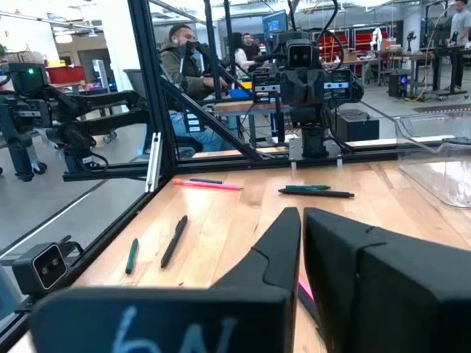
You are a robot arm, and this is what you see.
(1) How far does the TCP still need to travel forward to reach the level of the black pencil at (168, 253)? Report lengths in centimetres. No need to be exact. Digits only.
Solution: 29
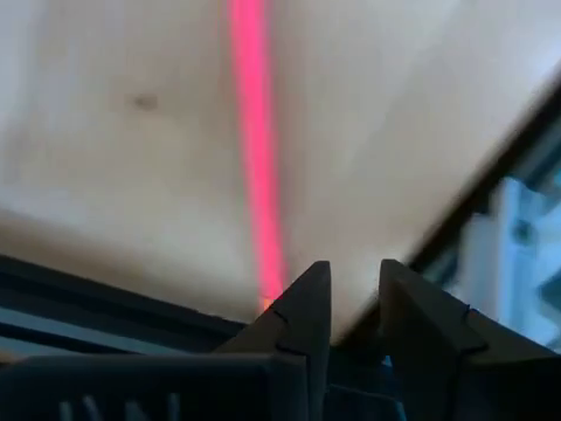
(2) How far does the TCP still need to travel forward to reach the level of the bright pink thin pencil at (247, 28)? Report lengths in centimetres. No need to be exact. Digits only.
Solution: 2
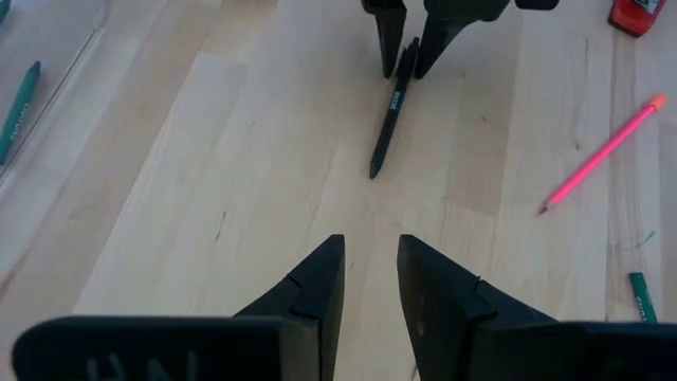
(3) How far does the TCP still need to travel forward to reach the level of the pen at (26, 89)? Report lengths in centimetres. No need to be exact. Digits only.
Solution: 19
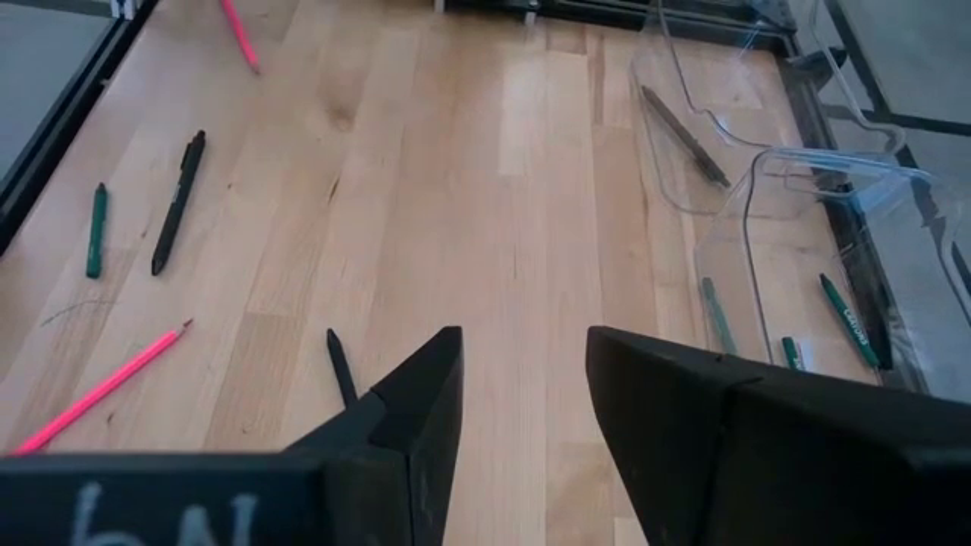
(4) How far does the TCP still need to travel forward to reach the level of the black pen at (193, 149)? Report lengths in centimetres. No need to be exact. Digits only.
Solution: 35
